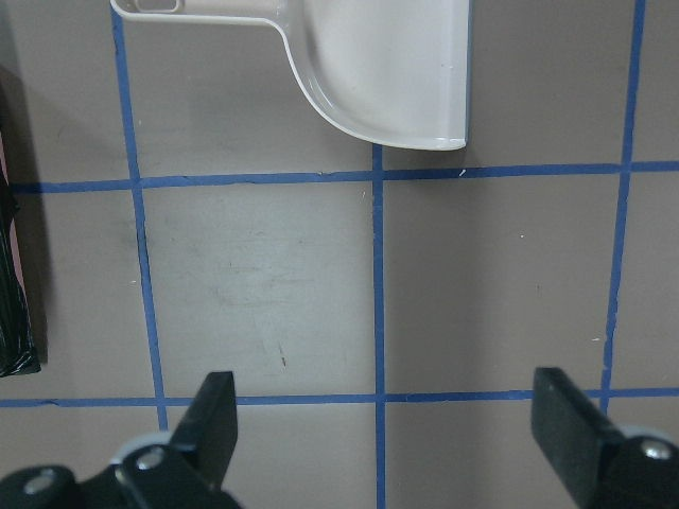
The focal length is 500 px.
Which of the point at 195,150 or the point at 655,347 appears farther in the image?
the point at 655,347

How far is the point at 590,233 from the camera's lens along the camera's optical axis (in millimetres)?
492

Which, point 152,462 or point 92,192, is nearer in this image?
point 152,462

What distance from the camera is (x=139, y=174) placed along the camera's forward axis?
0.490m

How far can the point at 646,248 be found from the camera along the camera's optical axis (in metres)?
0.494

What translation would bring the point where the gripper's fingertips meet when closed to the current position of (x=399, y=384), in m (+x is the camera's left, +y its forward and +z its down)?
(-0.043, 0.371, 0.102)

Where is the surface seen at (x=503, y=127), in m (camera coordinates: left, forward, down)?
(-0.148, 0.473, -0.120)

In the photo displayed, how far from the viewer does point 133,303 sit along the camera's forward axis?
51.8 cm

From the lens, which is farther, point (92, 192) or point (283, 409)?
point (283, 409)

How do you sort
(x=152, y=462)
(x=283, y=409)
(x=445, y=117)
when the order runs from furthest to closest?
(x=283, y=409) → (x=445, y=117) → (x=152, y=462)

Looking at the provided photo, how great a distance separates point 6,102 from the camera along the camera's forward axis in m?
0.478

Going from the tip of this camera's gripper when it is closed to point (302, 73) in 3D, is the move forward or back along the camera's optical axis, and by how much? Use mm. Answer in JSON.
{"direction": "forward", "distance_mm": 261}

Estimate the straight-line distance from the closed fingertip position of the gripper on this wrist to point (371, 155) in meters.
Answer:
0.349

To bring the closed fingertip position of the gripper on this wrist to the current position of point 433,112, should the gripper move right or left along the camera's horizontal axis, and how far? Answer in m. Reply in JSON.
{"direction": "right", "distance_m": 0.069}

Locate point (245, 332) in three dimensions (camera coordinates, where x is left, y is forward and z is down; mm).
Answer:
(108, 522, 83)

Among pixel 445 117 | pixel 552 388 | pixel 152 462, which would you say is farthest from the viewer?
pixel 445 117

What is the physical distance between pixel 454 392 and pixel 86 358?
39.7 centimetres

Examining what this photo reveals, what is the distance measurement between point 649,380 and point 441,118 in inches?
13.93

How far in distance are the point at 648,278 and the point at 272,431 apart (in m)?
0.426

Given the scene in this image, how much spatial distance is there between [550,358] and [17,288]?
545 millimetres

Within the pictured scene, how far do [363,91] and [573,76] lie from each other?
0.197 m

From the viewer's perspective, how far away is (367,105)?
46.7 cm

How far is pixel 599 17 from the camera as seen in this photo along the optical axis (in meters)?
0.451

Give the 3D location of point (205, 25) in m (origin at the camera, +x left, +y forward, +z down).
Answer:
(0.133, 0.460, -0.211)

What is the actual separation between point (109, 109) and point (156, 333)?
0.230 metres

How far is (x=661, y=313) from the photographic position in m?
0.508

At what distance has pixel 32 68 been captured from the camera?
0.471 m
